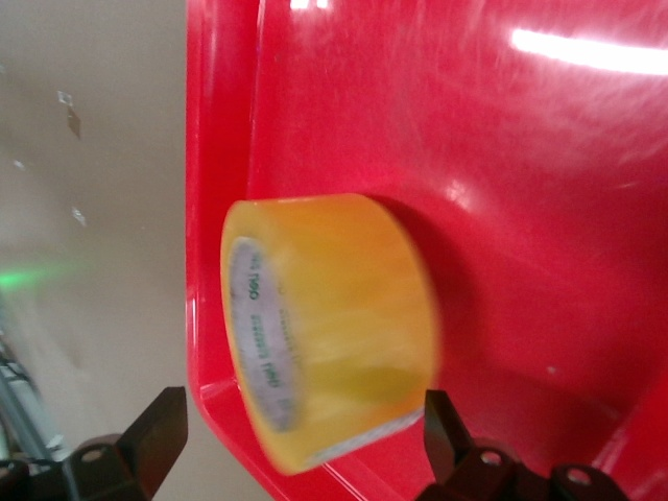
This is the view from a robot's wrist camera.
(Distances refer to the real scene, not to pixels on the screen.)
pixel (339, 20) ↔ pixel (533, 303) distance	6 inches
viewer distance to pixel (217, 309)	11 inches
Distance (pixel (449, 301), pixel (244, 230))	4 inches
